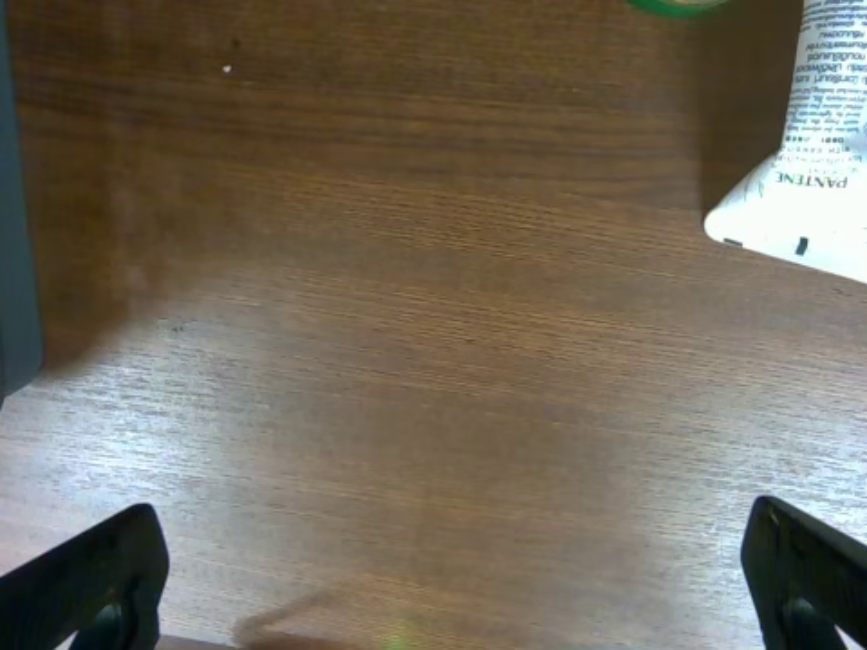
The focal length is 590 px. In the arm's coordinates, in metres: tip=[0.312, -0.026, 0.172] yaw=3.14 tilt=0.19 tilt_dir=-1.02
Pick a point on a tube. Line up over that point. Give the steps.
Tube: pixel (820, 210)
Where the gripper would land: (496, 284)
Gap right in the picture ≈ 0.114 m
Gap up in the picture ≈ 0.041 m
Picture right, in the arm's axes = (cos(yaw), sin(yaw)) = (cos(3.14), sin(3.14)) = (-1.000, 0.002)
Picture up, in the arm's axes = (-sin(yaw), cos(yaw)) = (-0.002, -1.000)
Move = gap right × picture right + gap up × picture up = 0.114 × (-1.000, 0.002) + 0.041 × (-0.002, -1.000) = (-0.114, -0.041) m
Goal = tip + move = (0.312, -0.026) + (-0.114, -0.041) = (0.198, -0.067) m
Length of the move = √((-0.114)² + (-0.041)²) = 0.121 m
Lined up before the move (within 0.02 m)? 0.121 ≥ 0.02, so no
